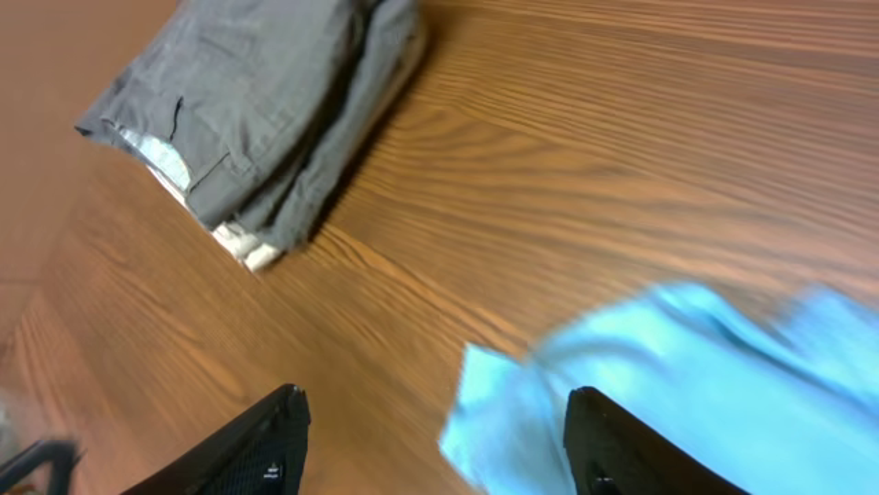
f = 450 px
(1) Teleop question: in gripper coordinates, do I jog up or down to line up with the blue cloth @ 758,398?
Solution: Move down.
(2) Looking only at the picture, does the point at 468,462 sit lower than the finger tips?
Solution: Yes.
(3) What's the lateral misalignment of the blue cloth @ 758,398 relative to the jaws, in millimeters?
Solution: That's 157 mm right.
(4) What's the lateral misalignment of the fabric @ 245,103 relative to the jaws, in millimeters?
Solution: That's 147 mm left.
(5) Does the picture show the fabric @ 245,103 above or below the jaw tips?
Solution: The fabric @ 245,103 appears above the jaw tips in the picture.
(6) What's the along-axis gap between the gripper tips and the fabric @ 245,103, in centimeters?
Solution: I'd say 27.8 cm.
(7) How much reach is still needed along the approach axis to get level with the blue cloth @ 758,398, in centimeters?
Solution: 9.4 cm more.
